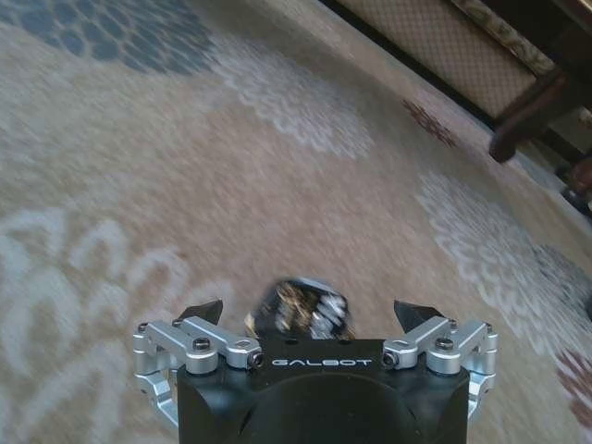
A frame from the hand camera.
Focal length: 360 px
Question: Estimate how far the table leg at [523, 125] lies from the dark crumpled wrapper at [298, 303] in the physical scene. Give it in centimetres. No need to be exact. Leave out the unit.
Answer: 121

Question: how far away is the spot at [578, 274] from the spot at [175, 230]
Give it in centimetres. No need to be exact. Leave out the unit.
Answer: 94

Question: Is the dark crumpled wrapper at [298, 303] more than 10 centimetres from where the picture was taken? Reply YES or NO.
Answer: YES

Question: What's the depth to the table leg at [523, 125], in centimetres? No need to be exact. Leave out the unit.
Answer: 114

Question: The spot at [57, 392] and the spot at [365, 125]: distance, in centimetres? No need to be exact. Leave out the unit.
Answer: 67

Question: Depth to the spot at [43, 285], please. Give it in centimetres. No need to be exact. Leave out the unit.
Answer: 22

